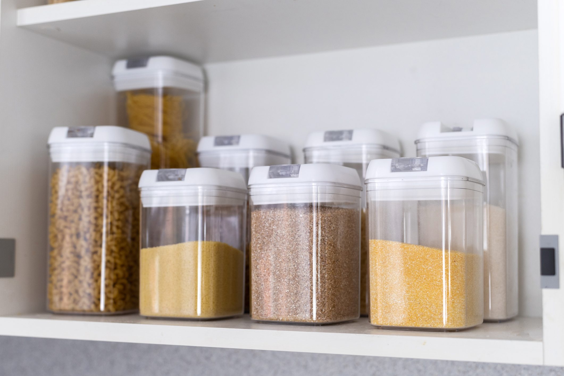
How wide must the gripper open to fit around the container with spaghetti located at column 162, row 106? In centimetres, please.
10.5 cm.
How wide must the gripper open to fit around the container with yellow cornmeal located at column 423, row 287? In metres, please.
0.097 m.
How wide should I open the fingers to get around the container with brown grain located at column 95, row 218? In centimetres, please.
9.1 cm.
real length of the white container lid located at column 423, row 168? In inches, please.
3.8 in.
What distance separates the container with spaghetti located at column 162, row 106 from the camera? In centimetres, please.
99.9 cm.
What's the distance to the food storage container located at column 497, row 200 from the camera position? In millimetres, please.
851 mm.
